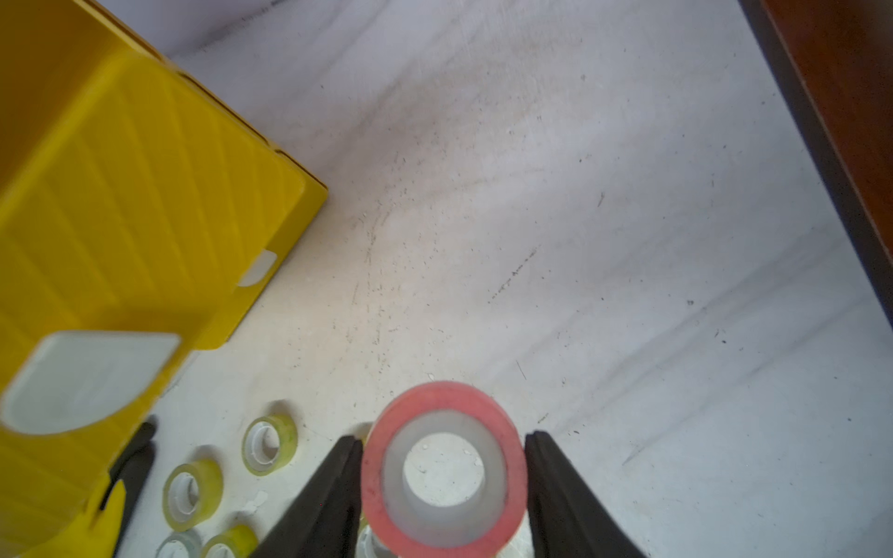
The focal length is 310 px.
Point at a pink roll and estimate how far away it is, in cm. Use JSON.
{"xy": [466, 529], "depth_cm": 8.4}
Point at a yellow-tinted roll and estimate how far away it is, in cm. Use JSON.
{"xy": [237, 539], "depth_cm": 25.5}
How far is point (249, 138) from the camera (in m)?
0.103
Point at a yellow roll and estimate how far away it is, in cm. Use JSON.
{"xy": [193, 487], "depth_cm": 28.8}
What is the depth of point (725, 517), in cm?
18.6
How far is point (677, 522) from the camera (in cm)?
19.1
